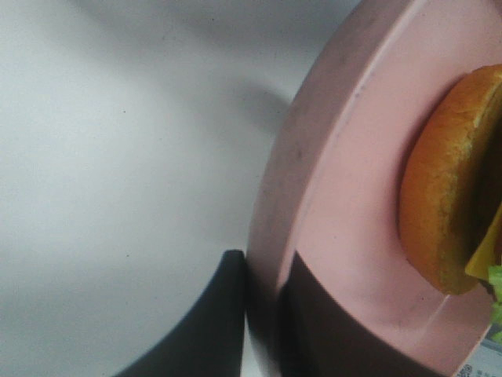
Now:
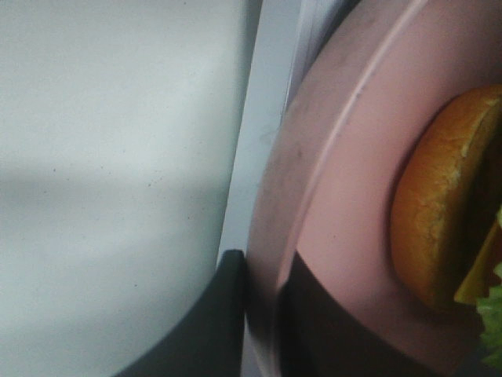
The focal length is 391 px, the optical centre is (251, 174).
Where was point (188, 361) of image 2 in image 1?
on the gripper
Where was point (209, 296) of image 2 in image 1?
on the gripper
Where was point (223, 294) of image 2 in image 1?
on the gripper
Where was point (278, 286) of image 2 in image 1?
on the gripper
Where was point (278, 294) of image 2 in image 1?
on the gripper
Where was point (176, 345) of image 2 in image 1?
on the gripper
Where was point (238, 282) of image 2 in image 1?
on the gripper
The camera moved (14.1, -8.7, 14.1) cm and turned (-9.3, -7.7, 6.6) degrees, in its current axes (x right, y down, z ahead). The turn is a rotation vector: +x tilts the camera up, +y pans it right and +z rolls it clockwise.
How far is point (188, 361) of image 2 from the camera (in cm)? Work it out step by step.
Match in image 1: it moves with the camera, so can't triangulate
Depth by eye ≈ 6.2 cm
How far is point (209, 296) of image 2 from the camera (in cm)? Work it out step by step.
Match in image 1: it moves with the camera, so can't triangulate
Depth by eye ≈ 8.7 cm
